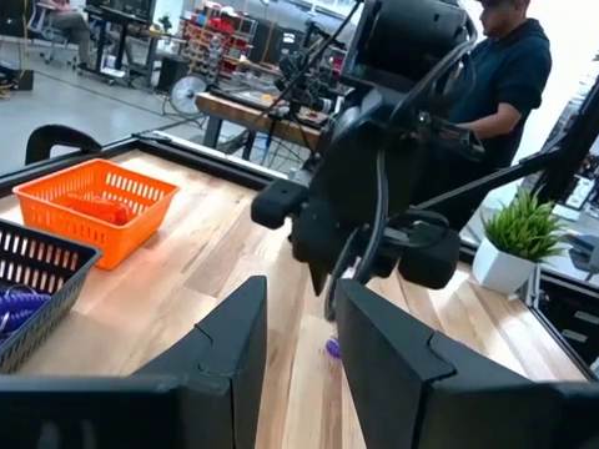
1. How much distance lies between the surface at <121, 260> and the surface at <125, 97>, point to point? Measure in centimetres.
about 426.9 centimetres
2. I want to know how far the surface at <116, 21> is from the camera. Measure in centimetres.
about 360.0 centimetres
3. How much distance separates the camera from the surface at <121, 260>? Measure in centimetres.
about 40.0 centimetres
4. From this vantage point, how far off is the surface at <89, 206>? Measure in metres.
about 0.443 metres
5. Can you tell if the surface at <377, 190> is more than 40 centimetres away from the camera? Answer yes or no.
no
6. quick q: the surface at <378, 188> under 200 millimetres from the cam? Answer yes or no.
no
